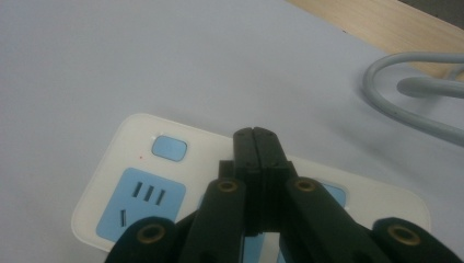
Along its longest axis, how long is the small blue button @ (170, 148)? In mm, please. about 17 mm
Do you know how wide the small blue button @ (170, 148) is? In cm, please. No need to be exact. about 1 cm
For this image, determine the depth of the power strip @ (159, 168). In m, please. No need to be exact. about 0.12 m
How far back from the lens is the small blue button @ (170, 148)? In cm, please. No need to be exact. about 13 cm
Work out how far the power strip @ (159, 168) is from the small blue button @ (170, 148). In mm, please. about 12 mm
